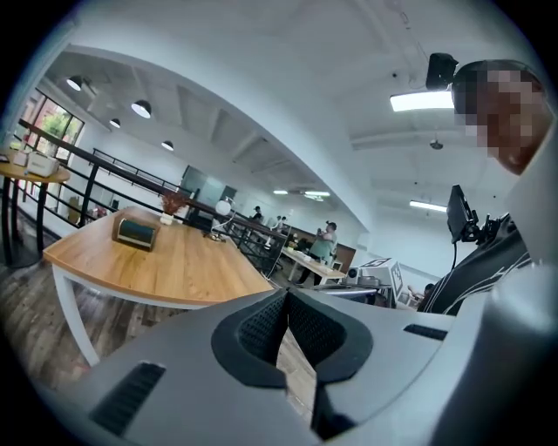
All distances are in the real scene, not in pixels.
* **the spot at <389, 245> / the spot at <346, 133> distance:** 3.9 meters.
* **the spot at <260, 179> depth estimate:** 7.1 meters.
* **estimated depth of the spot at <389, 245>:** 3.9 meters.
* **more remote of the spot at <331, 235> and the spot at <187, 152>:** The spot at <187, 152>.
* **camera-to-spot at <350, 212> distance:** 3.3 meters.
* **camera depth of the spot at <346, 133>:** 2.5 meters.
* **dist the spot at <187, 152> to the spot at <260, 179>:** 4.0 meters.
